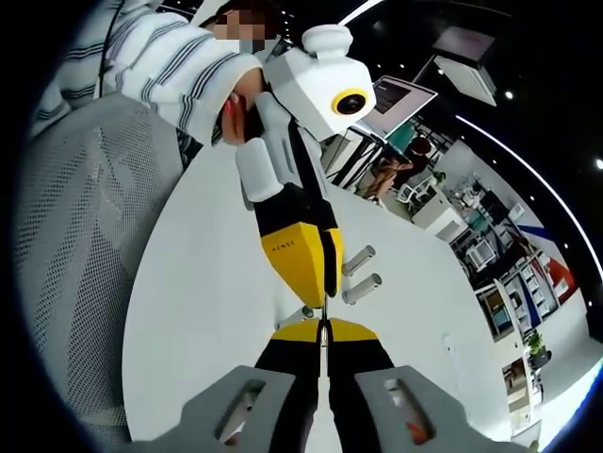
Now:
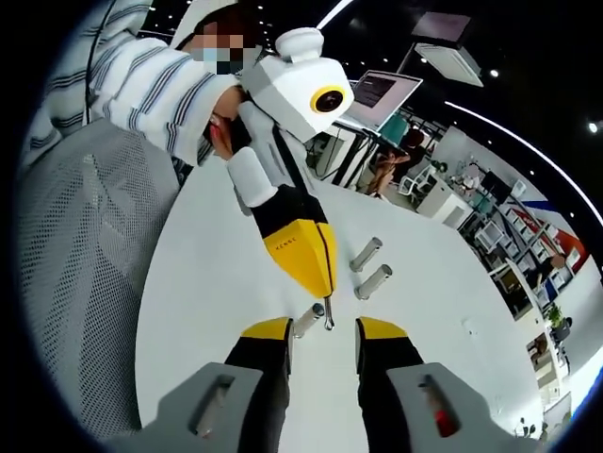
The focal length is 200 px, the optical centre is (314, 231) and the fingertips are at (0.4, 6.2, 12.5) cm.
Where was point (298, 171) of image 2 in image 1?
[313, 172]
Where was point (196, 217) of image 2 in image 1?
[196, 203]
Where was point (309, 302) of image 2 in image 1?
[298, 304]
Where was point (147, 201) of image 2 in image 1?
[149, 179]
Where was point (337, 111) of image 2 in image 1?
[357, 115]
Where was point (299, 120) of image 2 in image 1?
[317, 119]
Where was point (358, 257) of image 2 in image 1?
[350, 262]
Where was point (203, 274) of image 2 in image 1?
[198, 265]
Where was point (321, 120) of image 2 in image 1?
[340, 122]
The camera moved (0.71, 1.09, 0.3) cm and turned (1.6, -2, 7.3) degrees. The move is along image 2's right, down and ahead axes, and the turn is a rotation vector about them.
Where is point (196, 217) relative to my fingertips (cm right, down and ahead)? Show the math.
Match in image 1: (196, 203)
Lens distortion: too large to triangulate
Depth by eye: about 25.8 cm
Right of the camera: about -17.4 cm
Down from the camera: about -2.0 cm
From the fingertips = (right, down, depth) - fingertips = (-17.4, -2.0, 25.8) - (0.4, 6.2, 12.5) = (-17.8, -8.2, 13.3) cm
If I closed now, would that point be between the fingertips? no
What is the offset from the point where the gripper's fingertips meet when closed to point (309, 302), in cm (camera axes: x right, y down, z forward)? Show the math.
Match in image 1: (298, 304)
Lens distortion: small
Without the rotation = (298, 304) rotated by (-1.6, 2, -7.3) degrees = (315, 311)
Disparity in y = 311 - 302 = 9 px, too small to triangulate
Depth by eye: about 24.2 cm
Right of the camera: about -0.6 cm
Down from the camera: about 9.0 cm
From the fingertips = (right, down, depth) - fingertips = (-0.6, 9.0, 24.2) - (0.4, 6.2, 12.5) = (-1.0, 2.8, 11.7) cm
If I closed now, would that point be between the fingertips? no
